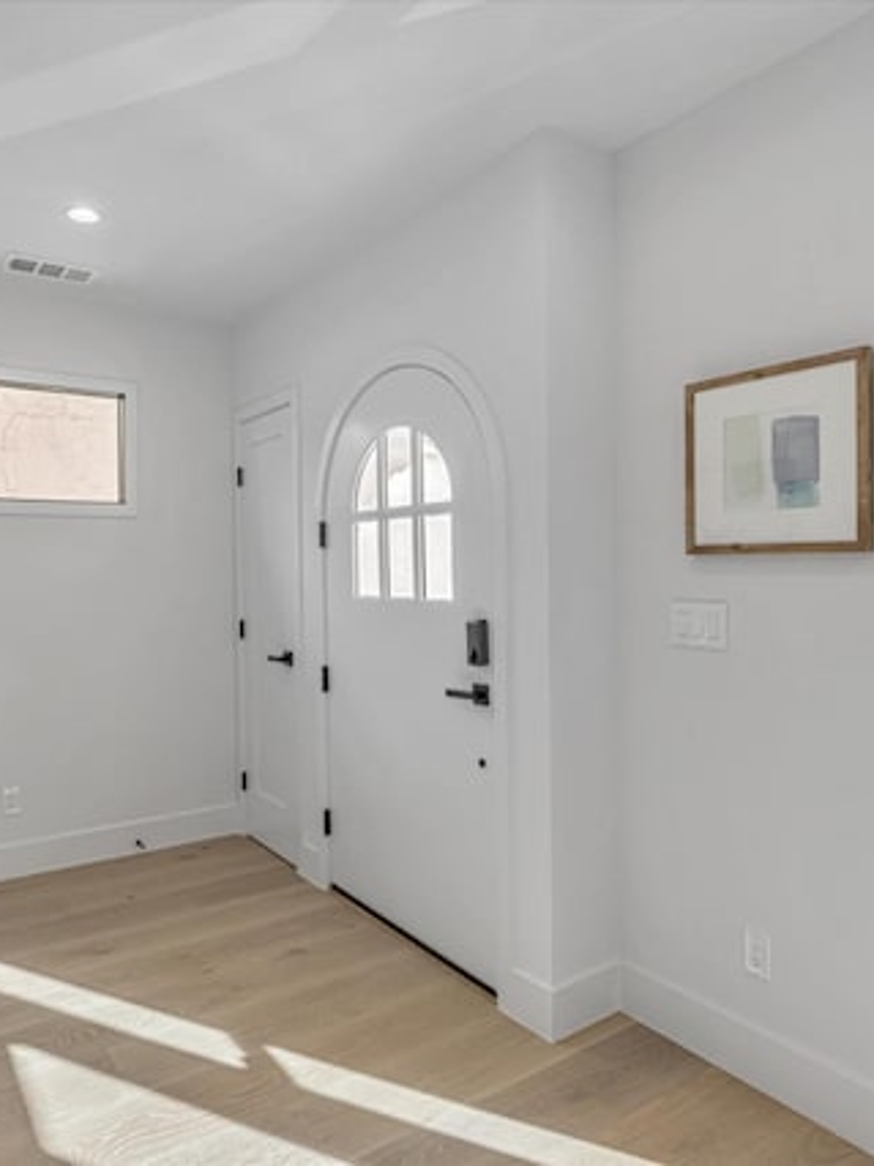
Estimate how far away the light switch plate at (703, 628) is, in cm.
226.2
